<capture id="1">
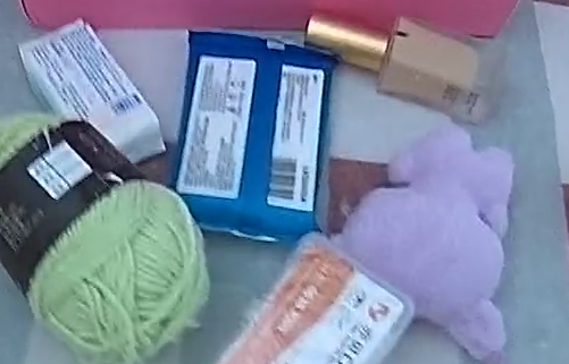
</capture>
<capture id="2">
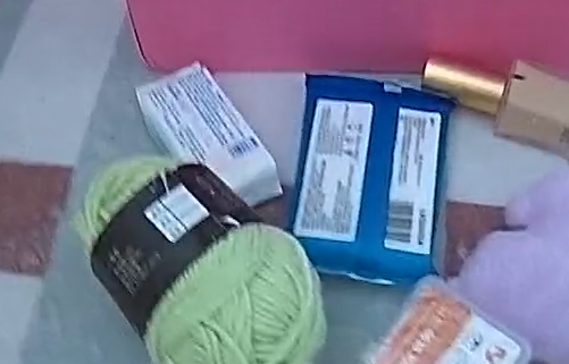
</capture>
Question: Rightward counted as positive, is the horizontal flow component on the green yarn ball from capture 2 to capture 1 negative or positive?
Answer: negative

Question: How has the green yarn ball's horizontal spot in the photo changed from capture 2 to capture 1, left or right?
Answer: left

